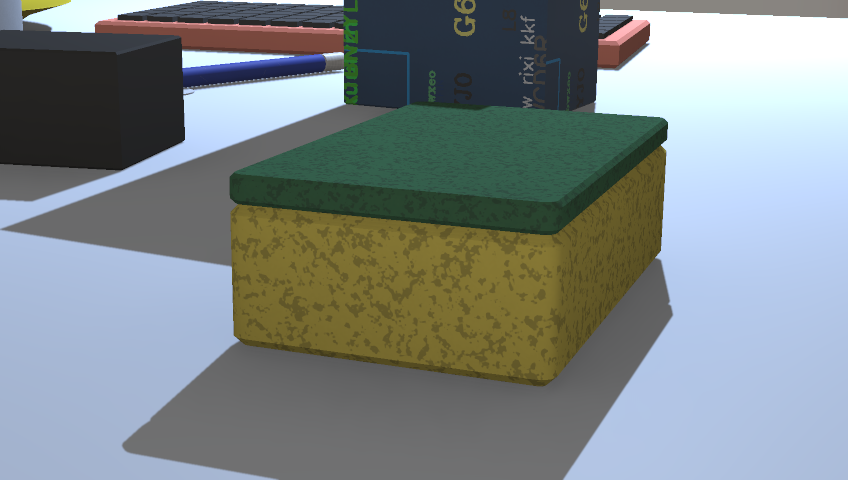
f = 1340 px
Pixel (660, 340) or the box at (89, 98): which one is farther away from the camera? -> the box at (89, 98)
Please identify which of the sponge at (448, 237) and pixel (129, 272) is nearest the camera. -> the sponge at (448, 237)
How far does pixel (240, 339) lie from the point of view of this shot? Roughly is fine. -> 266 mm
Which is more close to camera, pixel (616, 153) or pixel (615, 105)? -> pixel (616, 153)
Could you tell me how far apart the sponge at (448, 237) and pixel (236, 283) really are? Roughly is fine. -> 46 mm
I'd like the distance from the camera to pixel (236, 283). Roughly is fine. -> 263 mm
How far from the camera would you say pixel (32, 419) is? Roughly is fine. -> 230 mm
